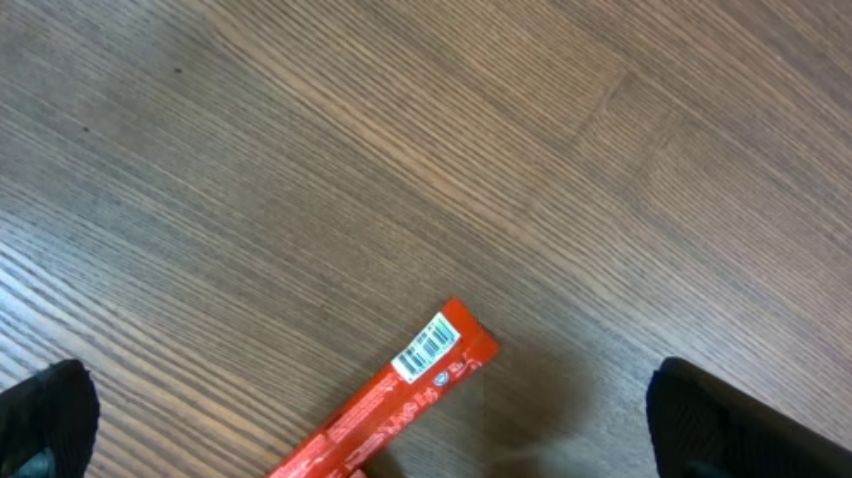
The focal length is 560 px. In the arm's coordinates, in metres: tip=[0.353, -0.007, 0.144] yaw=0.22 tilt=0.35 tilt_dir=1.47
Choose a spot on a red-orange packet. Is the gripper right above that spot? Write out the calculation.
Red-orange packet: pixel (451, 346)
Going straight down, the gripper lands at: (335, 224)
Gap right in the picture: about 0.054 m
Gap up in the picture: about -0.057 m
Picture right, in the arm's axes = (cos(yaw), sin(yaw)) = (cos(0.22), sin(0.22)) = (0.976, 0.218)
Picture up, in the arm's axes = (-sin(yaw), cos(yaw)) = (-0.218, 0.976)
Move = gap right * picture right + gap up * picture up = 0.054 * (0.976, 0.218) + (-0.057) * (-0.218, 0.976) = (0.065, -0.044) m
Target = tip + move = (0.353, -0.007) + (0.065, -0.044) = (0.418, -0.051) m
Distance to move = sqrt(0.065^2 + (-0.044)^2) = 0.078 m
Lined up (within 0.02 m)? 0.078 >= 0.02, so no
